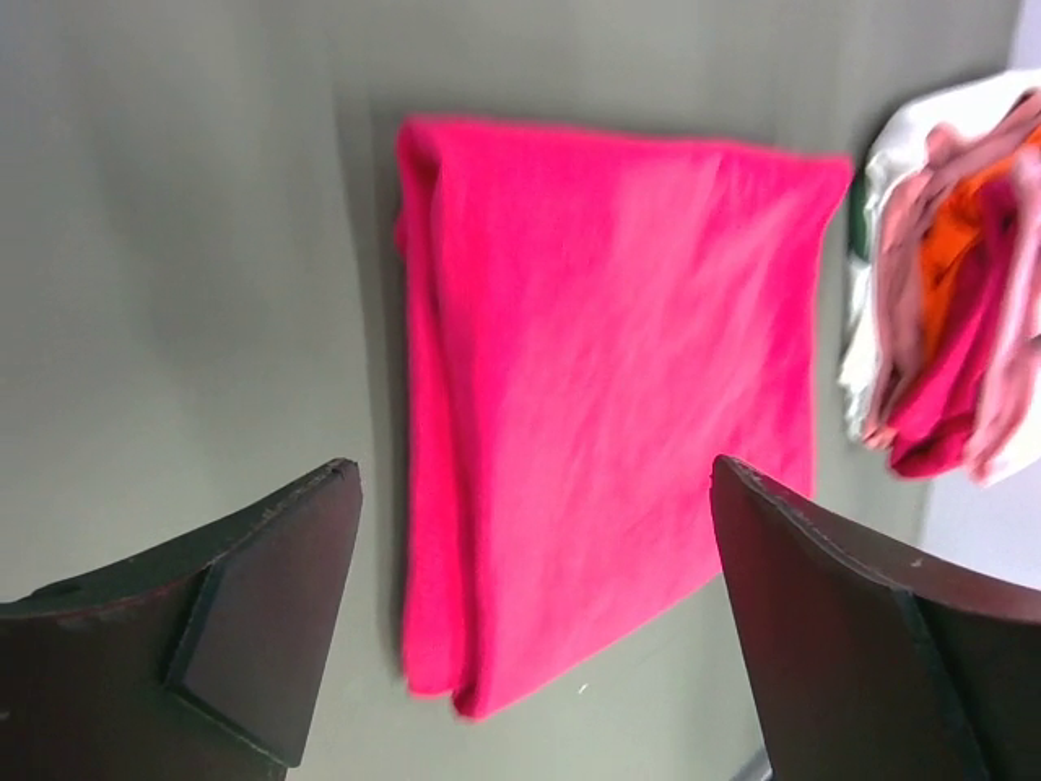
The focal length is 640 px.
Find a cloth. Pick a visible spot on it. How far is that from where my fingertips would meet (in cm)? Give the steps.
Where the fingertips would meet: pixel (532, 473), depth ≈ 14.9 cm
Cloth: pixel (612, 288), depth ≈ 23.1 cm
Forward = object depth - fingertip depth = 23.1 - 14.9 = 8.2 cm
Right of the fingertips ≈ 2.9 cm
Down from the fingertips ≈ -5.6 cm
Straight-line distance = √(forward² + right² + down²) = √(8.2² + 2.9² + (-5.6)²) = 10.3 cm
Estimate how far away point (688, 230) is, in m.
0.249
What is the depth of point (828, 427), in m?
0.454
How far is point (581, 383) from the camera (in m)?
0.232
